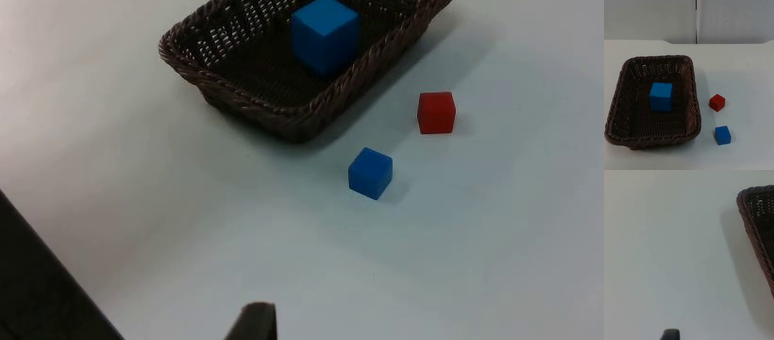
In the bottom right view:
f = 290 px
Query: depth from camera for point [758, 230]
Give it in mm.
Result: Approximately 562 millimeters
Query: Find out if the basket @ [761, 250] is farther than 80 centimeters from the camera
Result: No
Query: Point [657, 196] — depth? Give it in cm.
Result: Approximately 66 centimeters
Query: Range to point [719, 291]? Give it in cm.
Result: Approximately 48 centimeters
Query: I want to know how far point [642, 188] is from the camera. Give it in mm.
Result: Approximately 679 millimeters
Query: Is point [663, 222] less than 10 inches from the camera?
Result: No
